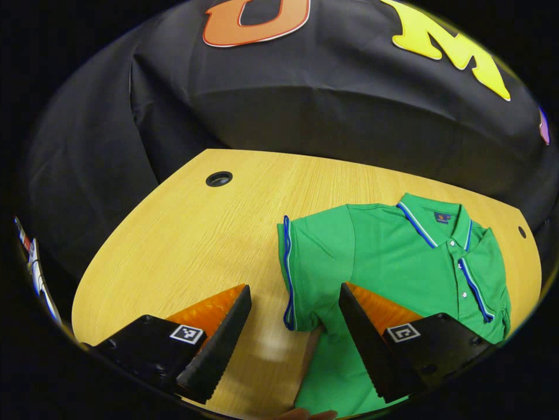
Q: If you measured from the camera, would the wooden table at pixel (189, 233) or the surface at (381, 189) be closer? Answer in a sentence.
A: Comparing how far the wooden table at pixel (189, 233) and the surface at (381, 189) are from the camera, the nearer is the wooden table at pixel (189, 233).
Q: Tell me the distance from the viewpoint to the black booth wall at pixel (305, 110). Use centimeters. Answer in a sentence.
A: Measured from the camera, the black booth wall at pixel (305, 110) is 33.0 centimeters away.
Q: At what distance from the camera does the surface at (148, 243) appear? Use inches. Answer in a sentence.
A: Looking through the camera, the surface at (148, 243) is about 8.9 inches away.
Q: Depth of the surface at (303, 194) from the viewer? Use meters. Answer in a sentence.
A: The distance between the lens and the surface at (303, 194) is 0.302 meters.
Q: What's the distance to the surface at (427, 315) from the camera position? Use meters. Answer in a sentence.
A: The range from the camera to the surface at (427, 315) is 0.119 meters.
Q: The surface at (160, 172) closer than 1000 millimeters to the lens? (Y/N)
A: Y
